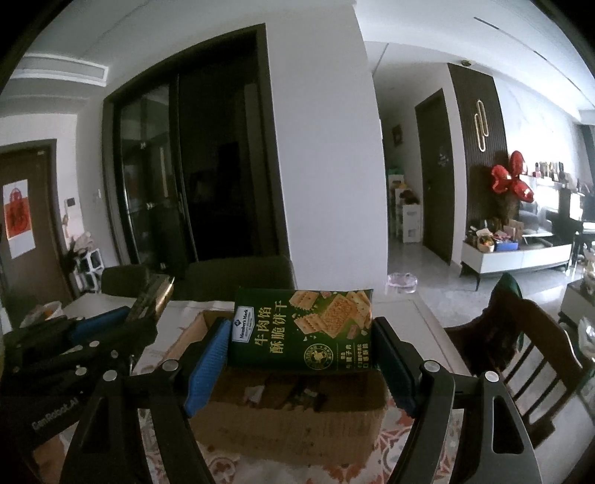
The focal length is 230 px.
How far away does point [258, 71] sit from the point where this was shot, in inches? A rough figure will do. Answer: 40 inches.
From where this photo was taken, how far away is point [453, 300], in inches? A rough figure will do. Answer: 65 inches.
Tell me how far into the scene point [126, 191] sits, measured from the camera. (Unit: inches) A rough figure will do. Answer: 58 inches.
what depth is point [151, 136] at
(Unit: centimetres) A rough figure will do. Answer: 130 centimetres.
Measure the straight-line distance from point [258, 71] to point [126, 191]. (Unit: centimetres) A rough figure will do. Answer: 140 centimetres.
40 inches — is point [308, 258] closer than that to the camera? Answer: No.
